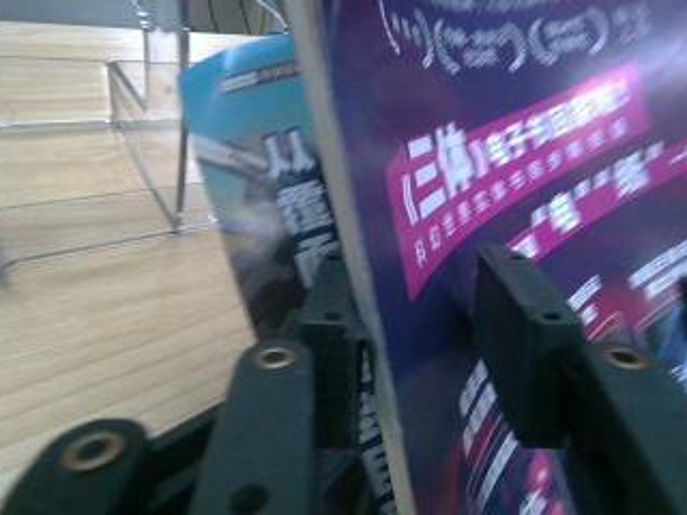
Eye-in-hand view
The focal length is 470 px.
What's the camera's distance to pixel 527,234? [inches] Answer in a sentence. Its depth is about 5.4 inches.
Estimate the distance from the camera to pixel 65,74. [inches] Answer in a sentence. The depth is 13.8 inches.
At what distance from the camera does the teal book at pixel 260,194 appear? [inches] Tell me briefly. Roughly 5.5 inches from the viewpoint.
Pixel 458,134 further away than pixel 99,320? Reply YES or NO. NO
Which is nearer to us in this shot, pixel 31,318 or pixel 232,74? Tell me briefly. Closer: pixel 232,74
